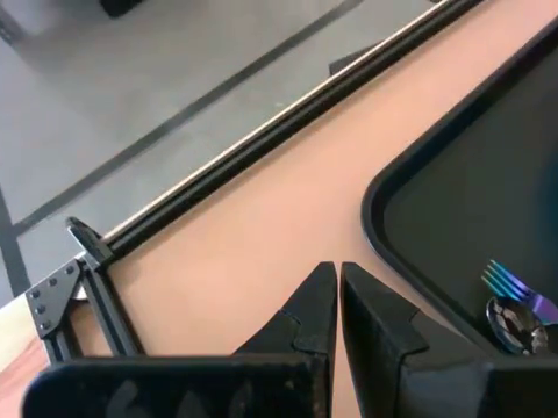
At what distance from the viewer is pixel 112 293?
381 millimetres

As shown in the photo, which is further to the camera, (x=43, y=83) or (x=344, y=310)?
(x=43, y=83)

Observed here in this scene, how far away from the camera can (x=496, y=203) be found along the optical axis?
1.113 feet

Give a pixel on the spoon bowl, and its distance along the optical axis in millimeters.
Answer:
(514, 326), 275 millimeters

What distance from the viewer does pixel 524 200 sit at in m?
0.336

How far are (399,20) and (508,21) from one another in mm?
1488

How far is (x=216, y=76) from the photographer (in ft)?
6.188

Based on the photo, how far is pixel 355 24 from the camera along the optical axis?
1.814 metres

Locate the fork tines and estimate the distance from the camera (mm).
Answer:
(506,282), 298 mm

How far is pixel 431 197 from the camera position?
35.5cm

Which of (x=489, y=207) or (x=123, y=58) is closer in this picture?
(x=489, y=207)

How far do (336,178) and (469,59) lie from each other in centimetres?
22.4

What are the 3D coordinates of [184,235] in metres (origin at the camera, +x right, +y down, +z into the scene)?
(-0.099, 0.028, 0.406)

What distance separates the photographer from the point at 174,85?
1.931 m

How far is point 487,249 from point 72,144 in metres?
2.030

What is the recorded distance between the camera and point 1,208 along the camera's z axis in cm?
183.1

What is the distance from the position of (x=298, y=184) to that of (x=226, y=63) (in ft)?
5.565

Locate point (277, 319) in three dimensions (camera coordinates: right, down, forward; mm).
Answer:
(0, 21, 70)

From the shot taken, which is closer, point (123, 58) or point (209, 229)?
point (209, 229)
